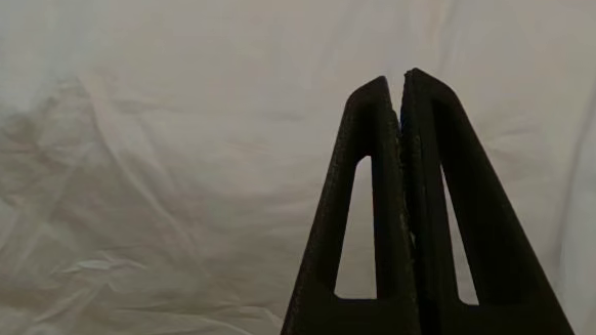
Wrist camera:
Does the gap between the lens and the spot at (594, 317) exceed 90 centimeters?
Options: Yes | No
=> No
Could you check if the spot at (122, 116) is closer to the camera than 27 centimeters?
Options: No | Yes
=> No
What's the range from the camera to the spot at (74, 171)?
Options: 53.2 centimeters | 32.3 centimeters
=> 53.2 centimeters
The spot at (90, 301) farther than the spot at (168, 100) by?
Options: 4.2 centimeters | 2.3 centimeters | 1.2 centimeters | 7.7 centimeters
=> 7.7 centimeters
